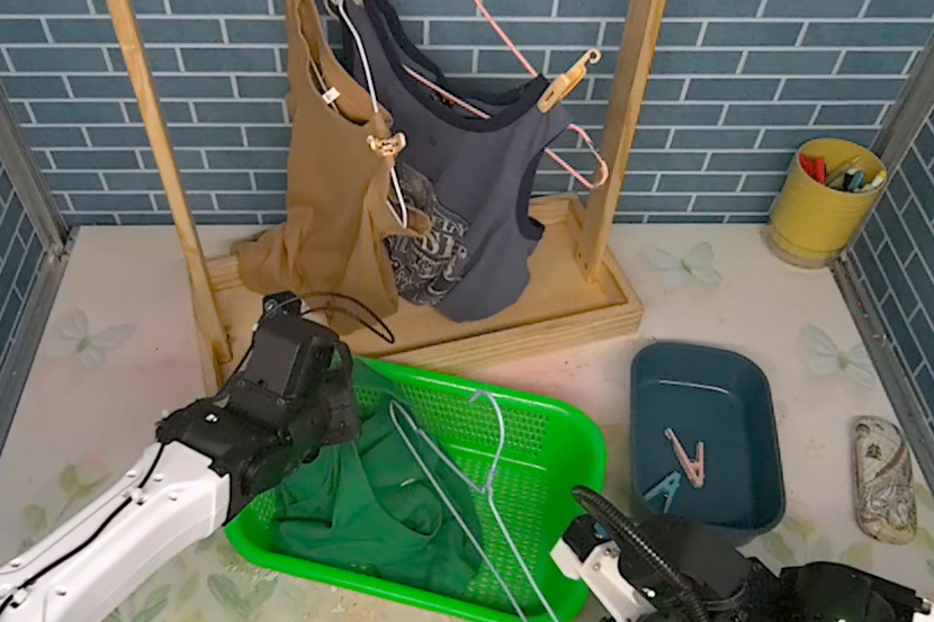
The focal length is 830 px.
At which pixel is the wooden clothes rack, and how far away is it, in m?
(600, 298), 1.156 m
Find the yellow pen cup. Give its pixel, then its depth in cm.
(831, 185), 115.7 cm
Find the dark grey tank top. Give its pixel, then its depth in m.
(464, 225), 1.001 m
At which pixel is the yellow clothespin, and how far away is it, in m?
(558, 91), 0.771 m
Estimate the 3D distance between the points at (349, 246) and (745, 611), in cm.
55.6
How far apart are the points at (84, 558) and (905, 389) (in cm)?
106.8
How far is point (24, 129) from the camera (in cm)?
111.9
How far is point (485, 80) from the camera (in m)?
1.060
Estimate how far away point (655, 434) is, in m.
1.014
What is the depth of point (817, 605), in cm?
52.2
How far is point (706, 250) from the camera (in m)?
1.223
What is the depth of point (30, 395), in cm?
106.0
